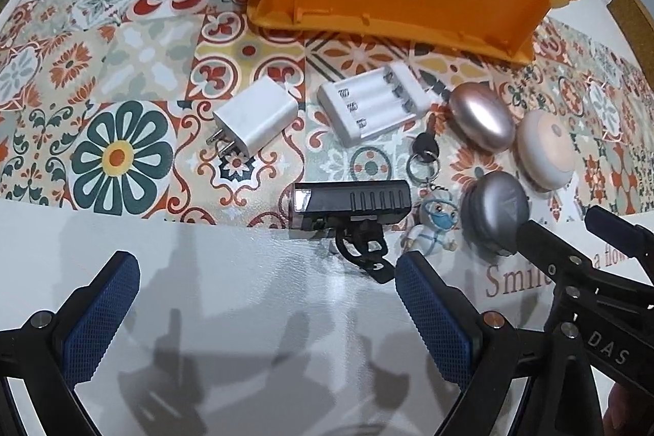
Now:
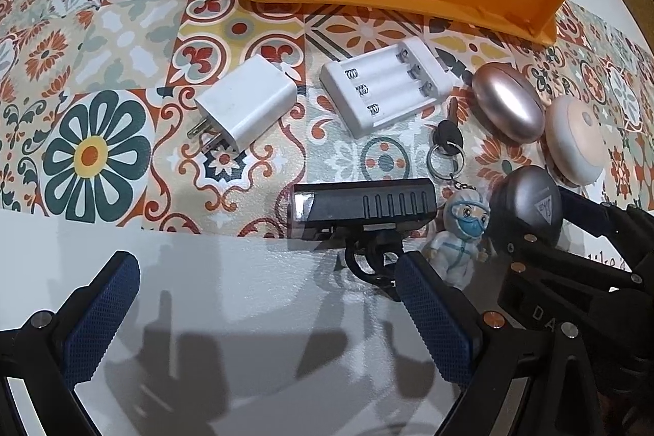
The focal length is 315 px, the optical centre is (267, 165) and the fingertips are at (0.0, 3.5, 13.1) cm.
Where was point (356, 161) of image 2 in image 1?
[346, 166]
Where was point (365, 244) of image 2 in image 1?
[352, 231]
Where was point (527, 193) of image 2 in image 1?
[494, 195]
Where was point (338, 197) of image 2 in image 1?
[330, 194]
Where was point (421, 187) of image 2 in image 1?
[398, 186]
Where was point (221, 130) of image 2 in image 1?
[235, 138]
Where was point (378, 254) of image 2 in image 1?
[363, 241]
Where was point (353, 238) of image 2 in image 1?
[342, 227]
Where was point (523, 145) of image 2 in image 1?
[495, 154]
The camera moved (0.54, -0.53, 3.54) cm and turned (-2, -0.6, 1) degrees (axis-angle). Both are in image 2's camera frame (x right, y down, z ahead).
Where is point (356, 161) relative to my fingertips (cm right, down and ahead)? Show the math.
Same point in image 1: (346, 166)
Lens distortion: small
Corrected for the turn = (346, 166) rotated by (2, 0.6, -1) degrees = (349, 154)
Parallax in x = 349 − 356 = -7 px, too small to triangulate
Depth ≈ 17.3 cm
Right of the camera ≈ 5.1 cm
Down from the camera ≈ -0.2 cm
From the fingertips = (right, down, depth) − fingertips = (5.1, -0.2, 17.3) − (0.0, 3.5, 13.1) = (5.1, -3.7, 4.2) cm
Is that point where the fingertips would close? no
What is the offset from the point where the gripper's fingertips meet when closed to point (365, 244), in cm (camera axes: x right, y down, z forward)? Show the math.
Same point in image 1: (352, 231)
Lens distortion: small
Corrected for the turn = (352, 231) rotated by (2, 0.6, -1) degrees = (356, 218)
Parallax in y = 218 − 244 = -26 px
Pixels from centre = 218 − 165 = 53 px
Depth = (focal length × move down − pixels from centre × move ahead) / parallax = (315 × (-0.53) − 53 × 3.54) / (-26) = (-166.95 − 187.62) / (-26) = -354.57 / (-26) = 13.6 cm
Right of the camera ≈ 4.5 cm
Down from the camera ≈ 3.6 cm
From the fingertips = (right, down, depth) − fingertips = (4.5, 3.6, 13.6) − (0.0, 3.5, 13.1) = (4.5, 0.1, 0.5) cm
Is that point where the fingertips would close? maybe
